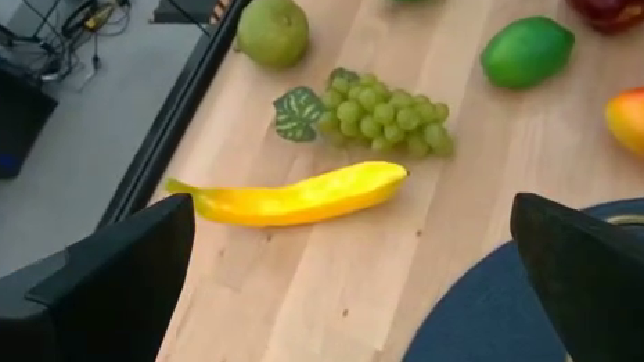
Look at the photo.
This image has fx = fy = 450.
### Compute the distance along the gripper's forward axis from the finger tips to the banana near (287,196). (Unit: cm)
~25.2 cm

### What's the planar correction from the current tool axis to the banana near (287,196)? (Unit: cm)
left by 3.3 cm, down by 12.1 cm

